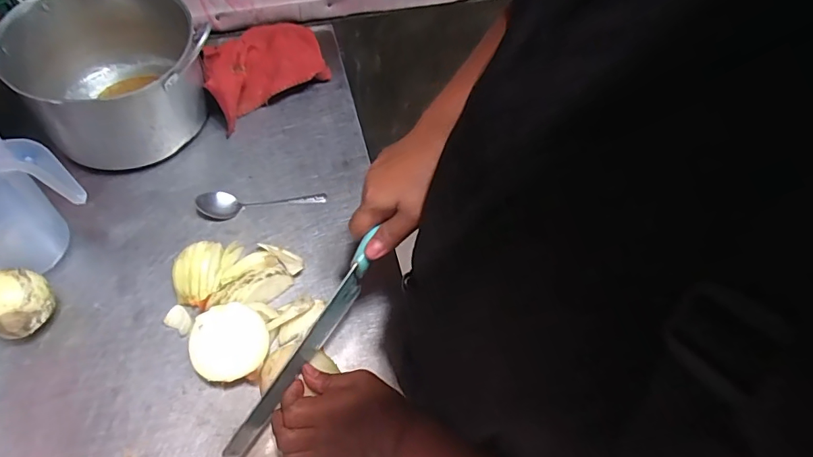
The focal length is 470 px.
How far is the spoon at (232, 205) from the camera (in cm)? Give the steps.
Edge pixels: (194, 202), (327, 202)
Physical size across the view ~ 16.3 cm
Apparent size = 327 - 194 = 133 px
Distance from the camera = focal length * physical size / apparent size = 470 * 16.3 / 133 = 57.6 cm
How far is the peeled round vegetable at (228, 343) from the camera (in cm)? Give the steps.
Edge pixels: (187, 343), (269, 343)
Physical size across the view ~ 8.1 cm
Apparent size = 269 - 187 = 82 px
Distance from the camera = focal length * physical size / apparent size = 470 * 8.1 / 82 = 46.4 cm
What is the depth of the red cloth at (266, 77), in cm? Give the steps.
Edge pixels: (208, 92), (317, 38)
Physical size across the view ~ 17.5 cm
Apparent size = sqrt((317 - 208)**2 + (92 - 38)**2) = 122 px
Distance from the camera = focal length * physical size / apparent size = 470 * 17.5 / 122 = 67.4 cm
